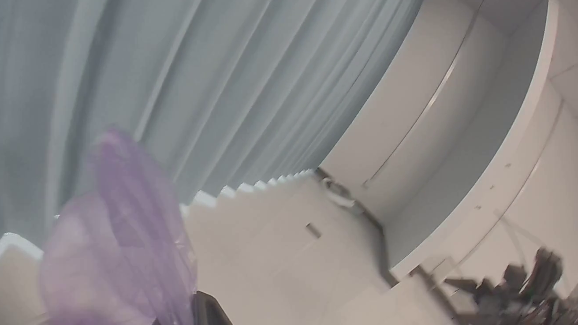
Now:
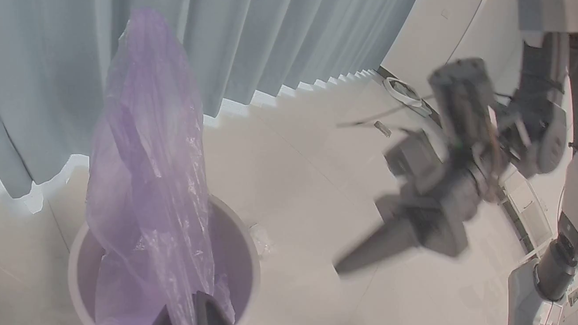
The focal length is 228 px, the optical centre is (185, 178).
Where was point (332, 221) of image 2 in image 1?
out of view
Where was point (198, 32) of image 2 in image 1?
[151, 140]
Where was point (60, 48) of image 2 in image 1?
[14, 140]
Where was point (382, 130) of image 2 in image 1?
[313, 231]
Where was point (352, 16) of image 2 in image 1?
[299, 128]
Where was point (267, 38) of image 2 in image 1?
[215, 149]
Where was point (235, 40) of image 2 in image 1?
[184, 152]
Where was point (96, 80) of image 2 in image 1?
[43, 181]
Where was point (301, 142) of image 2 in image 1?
[233, 245]
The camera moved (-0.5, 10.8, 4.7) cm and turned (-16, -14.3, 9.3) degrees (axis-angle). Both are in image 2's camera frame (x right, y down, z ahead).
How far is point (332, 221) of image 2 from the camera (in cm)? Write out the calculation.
In image 1: out of view, so can't triangulate
Depth by eye ≈ 61.8 cm
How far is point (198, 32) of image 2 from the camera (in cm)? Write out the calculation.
In image 1: (151, 140)
Lens distortion: too large to triangulate
Depth by eye ≈ 53.3 cm
